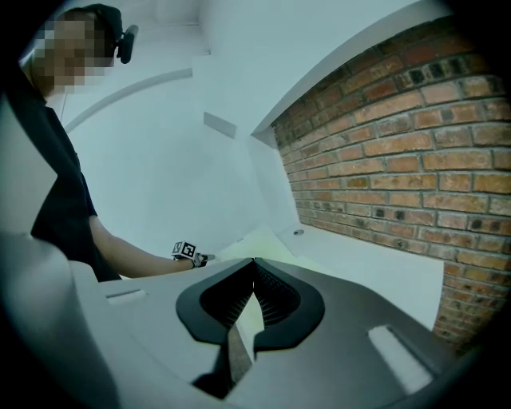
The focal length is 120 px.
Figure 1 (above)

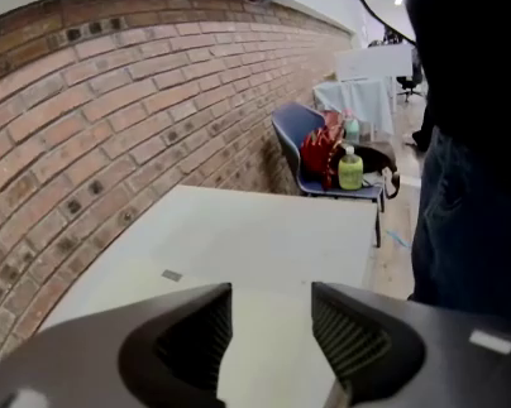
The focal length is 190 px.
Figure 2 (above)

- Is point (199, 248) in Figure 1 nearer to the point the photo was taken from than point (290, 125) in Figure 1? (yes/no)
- no
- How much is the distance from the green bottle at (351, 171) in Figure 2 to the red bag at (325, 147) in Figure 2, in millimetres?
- Best guess: 172 millimeters.
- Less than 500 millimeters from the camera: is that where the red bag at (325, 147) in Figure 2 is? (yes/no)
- no
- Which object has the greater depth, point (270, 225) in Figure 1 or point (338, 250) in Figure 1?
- That would be point (270, 225) in Figure 1.
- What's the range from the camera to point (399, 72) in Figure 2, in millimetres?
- It's about 1021 millimeters away.
